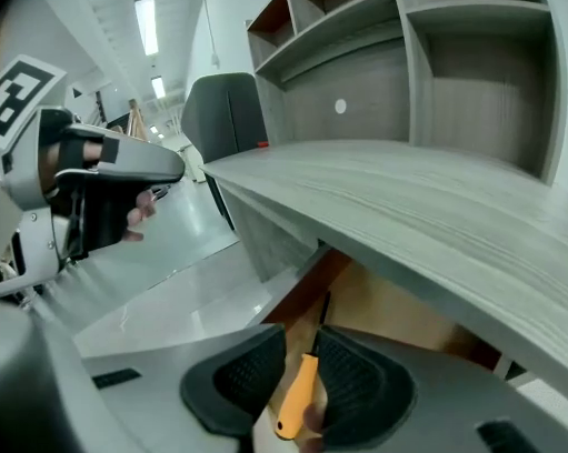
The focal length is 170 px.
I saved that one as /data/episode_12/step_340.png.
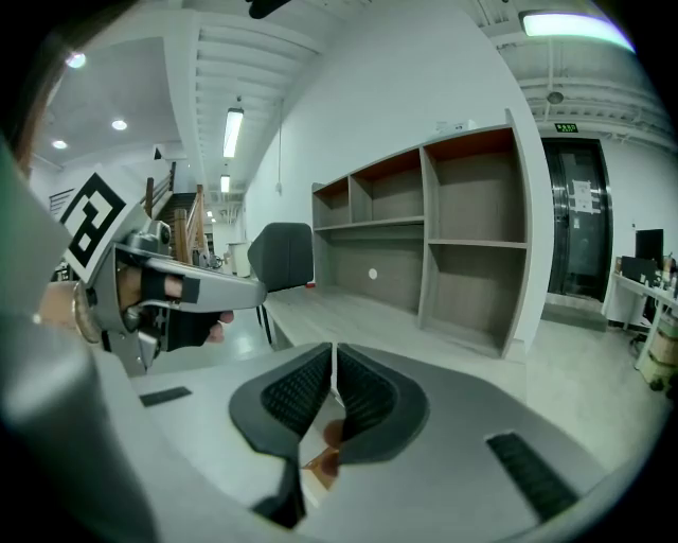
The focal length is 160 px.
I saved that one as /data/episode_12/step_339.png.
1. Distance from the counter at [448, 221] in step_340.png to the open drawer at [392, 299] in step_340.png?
12.8 centimeters
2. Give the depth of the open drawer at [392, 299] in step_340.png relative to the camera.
14.7 centimeters
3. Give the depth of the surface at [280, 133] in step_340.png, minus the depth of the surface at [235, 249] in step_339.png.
-212.8 centimeters
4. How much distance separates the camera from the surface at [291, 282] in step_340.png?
16.7 centimeters
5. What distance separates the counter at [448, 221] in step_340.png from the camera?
5.7 centimeters
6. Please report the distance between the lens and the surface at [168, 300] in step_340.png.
79.9 centimeters
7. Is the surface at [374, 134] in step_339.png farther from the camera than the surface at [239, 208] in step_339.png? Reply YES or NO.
NO
